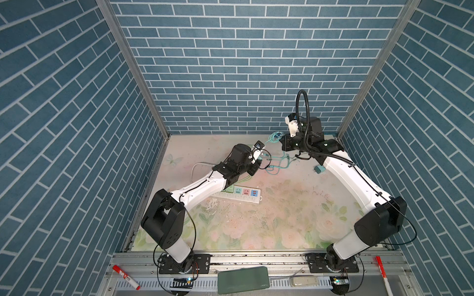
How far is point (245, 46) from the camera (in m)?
0.847
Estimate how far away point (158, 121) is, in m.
1.171
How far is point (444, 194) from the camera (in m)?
0.607
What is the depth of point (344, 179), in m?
0.517
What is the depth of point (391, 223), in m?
0.471
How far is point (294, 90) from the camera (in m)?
1.026
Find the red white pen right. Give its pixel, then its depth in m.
(384, 273), 0.723 m
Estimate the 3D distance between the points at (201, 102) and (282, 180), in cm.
65.8
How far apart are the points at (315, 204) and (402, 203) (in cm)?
50.6
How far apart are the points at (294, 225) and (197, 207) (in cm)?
47.9
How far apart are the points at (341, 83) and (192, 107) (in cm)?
86.6
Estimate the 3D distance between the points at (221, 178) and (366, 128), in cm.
87.8
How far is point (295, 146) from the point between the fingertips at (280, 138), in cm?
13.2
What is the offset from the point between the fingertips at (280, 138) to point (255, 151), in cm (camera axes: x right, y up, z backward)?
-11.5, -5.7, 8.3
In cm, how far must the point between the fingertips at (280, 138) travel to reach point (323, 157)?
28.2
